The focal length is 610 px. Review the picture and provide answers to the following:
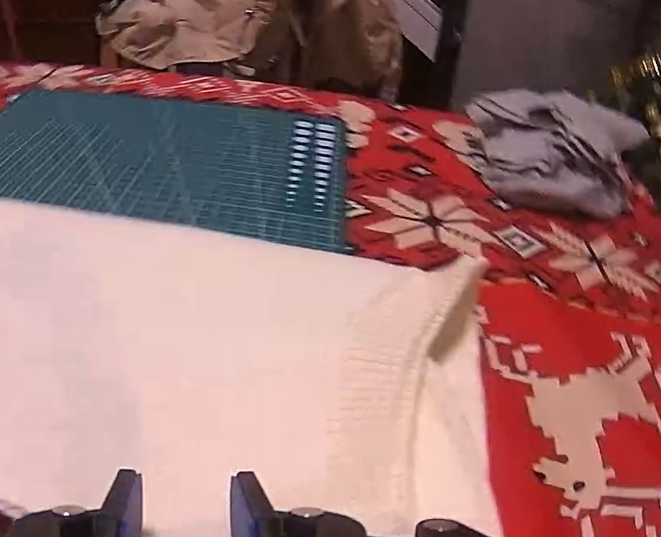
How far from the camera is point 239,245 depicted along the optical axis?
318 mm

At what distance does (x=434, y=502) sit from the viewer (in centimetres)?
20.3

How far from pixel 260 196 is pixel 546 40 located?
1.46 m

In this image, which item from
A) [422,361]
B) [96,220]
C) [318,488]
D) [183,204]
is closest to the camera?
[318,488]

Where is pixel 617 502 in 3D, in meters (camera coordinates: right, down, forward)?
(0.129, 0.093, 0.229)

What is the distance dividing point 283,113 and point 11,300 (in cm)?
34.0

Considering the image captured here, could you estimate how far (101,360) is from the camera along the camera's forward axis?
231 millimetres

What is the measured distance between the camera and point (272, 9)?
3.536ft

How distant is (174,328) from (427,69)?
1639 mm

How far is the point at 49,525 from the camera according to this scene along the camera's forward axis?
0.08 metres

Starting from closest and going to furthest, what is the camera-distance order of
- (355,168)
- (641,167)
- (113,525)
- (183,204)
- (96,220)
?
(113,525) → (96,220) → (183,204) → (355,168) → (641,167)

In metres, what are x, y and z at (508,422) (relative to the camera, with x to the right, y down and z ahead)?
(0.082, 0.066, 0.261)

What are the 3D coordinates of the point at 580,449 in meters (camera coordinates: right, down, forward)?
(0.117, 0.076, 0.252)

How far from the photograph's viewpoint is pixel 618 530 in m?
0.22

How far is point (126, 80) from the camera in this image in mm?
578

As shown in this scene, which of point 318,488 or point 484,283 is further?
point 484,283

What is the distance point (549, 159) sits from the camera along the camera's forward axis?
1.517 feet

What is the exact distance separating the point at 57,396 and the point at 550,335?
252 millimetres

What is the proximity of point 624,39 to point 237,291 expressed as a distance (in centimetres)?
166.2

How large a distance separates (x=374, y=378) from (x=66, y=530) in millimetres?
178

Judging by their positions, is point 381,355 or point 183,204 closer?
point 381,355

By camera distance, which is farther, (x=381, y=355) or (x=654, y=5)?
(x=654, y=5)

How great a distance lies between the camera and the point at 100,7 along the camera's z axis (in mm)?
1745
